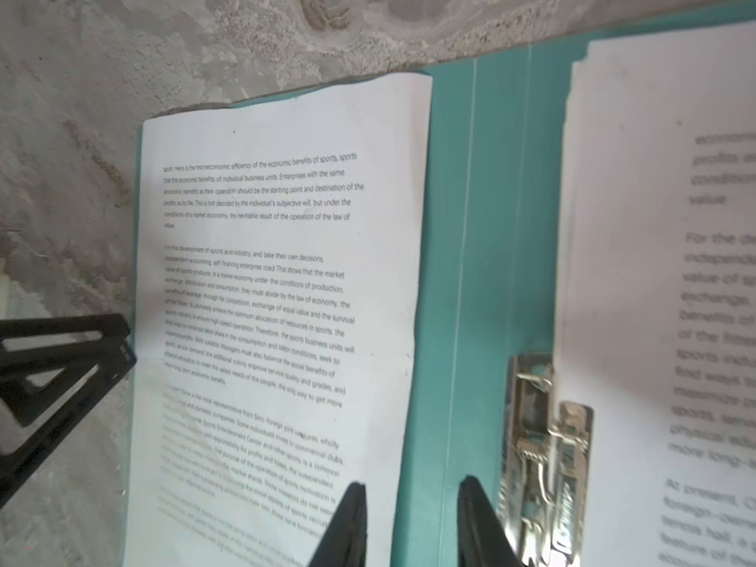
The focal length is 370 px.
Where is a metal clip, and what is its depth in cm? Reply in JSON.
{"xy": [547, 439], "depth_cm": 13.3}
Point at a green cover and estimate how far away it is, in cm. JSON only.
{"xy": [500, 95], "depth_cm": 14.0}
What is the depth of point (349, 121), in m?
0.17
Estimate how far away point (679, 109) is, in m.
0.12
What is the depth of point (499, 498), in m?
0.14
